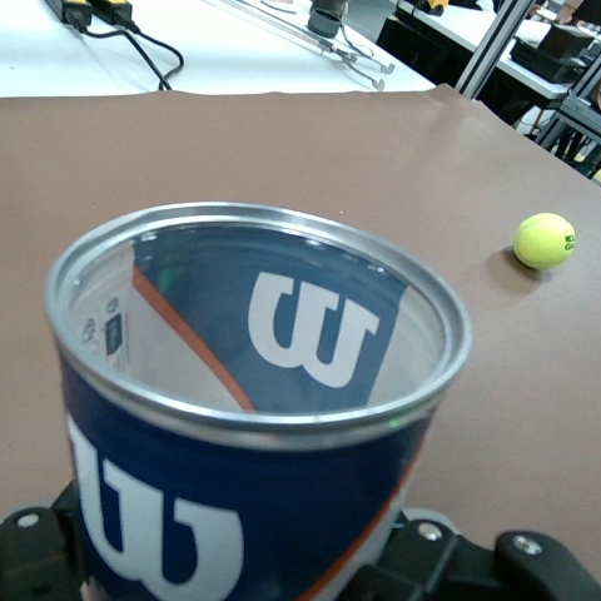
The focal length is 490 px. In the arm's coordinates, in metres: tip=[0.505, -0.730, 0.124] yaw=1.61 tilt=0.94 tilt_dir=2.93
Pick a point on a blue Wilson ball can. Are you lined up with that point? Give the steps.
Blue Wilson ball can: pixel (261, 357)
Spot straight below the gripper: (169, 596)
Error right in the image: about -0.003 m
Error up in the image: about 0.023 m
Image right, in the arm's axes = (cos(yaw), sin(yaw)) = (cos(1.61), sin(1.61)) = (-0.039, 0.999)
Image up, in the arm's axes = (-sin(yaw), cos(yaw)) = (-0.999, -0.039)
Move = error right * image right + error up * image up = -0.003 * (-0.039, 0.999) + 0.023 * (-0.999, -0.039) = (-0.023, -0.004) m
New position = tip + move = (0.505, -0.730) + (-0.023, -0.004) = (0.482, -0.734) m
Length of the move = sqrt((-0.023)^2 + (-0.004)^2) = 0.023 m
Lined up (within 0.02 m)? 0.023 >= 0.02, so no
